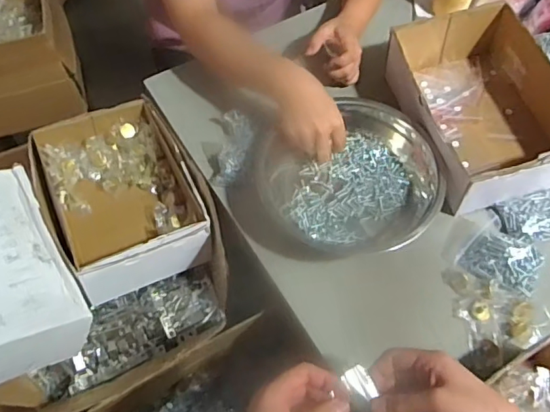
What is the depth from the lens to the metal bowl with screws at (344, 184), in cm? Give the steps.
Edges: (255, 181), (445, 181)
Physical size across the view ≈ 27.7 cm
Size in the image = 445 − 255 = 190 px
Focal length ≈ 520 px
Distance from the camera = focal length × physical size / size in the image = 520 × 27.7 / 190 = 75.8 cm
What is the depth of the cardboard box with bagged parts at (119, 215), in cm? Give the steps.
Edges: (84, 113), (154, 282)
Physical size across the view ≈ 29.2 cm
Size in the image = √((154 − 84)² + (282 − 113)²) = 183 px
Distance from the camera = focal length × physical size / size in the image = 520 × 29.2 / 183 = 83.0 cm
